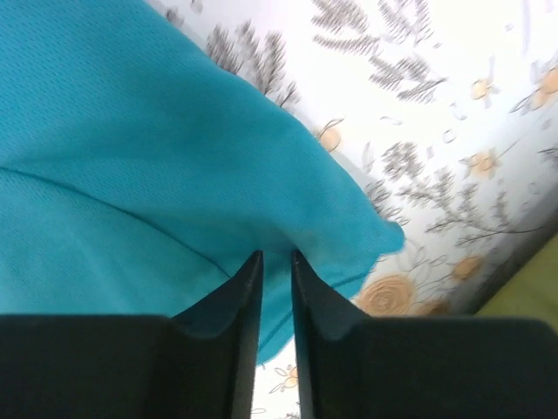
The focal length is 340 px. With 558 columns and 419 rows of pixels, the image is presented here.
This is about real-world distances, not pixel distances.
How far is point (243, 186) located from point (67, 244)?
73mm

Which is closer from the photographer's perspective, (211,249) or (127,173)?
(127,173)

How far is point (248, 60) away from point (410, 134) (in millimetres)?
78

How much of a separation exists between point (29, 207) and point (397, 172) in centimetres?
15.1

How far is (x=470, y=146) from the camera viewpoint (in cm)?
16.4

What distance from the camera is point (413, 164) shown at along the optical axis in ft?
0.524

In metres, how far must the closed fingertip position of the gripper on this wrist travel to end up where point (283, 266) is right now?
0.015

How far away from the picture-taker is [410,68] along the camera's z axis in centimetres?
13.8

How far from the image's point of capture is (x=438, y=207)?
6.95 inches

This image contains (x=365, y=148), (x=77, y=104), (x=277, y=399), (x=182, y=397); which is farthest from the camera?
(x=277, y=399)

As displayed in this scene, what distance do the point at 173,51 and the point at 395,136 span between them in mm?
96

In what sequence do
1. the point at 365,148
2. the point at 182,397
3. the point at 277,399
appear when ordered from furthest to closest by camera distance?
the point at 277,399, the point at 365,148, the point at 182,397

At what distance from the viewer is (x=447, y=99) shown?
0.149 meters

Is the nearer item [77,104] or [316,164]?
[77,104]

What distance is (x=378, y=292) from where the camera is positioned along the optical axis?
0.193 m

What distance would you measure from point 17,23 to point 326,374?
0.120m

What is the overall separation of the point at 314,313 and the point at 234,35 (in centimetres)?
9.4

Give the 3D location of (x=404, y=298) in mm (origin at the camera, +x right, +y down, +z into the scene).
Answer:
(74, 51, 202)

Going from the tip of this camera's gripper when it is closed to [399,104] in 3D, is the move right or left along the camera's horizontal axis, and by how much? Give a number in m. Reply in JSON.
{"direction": "right", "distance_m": 0.052}

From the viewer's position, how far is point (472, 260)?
20.3cm

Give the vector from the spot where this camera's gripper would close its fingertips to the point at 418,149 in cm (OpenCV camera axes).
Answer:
(6.6, -4.8, 0.8)

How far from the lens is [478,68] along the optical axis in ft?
0.479

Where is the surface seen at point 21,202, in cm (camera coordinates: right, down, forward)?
(-9.2, -0.4, 12.1)

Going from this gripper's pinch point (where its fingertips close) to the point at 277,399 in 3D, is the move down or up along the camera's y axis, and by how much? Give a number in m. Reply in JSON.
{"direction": "down", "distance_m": 0.097}

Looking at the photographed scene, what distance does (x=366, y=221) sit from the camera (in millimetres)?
152

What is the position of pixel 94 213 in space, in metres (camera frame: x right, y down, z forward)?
(-0.071, 0.000, 0.130)

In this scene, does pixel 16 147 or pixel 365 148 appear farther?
pixel 365 148
